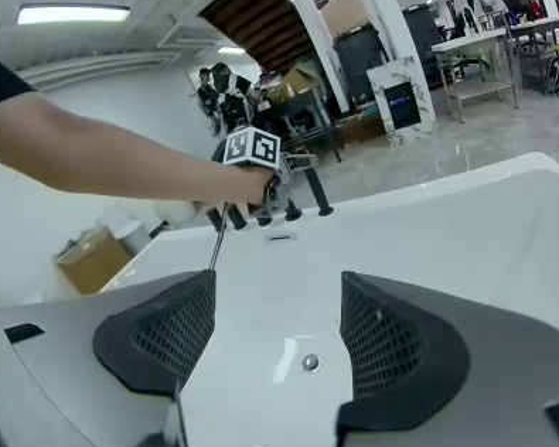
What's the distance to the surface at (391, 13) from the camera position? 1.39 meters
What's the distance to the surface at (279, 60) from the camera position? 3.51 meters
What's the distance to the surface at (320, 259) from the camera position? 0.50 meters
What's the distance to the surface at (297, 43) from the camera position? 3.15 meters
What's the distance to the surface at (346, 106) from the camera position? 2.47 meters
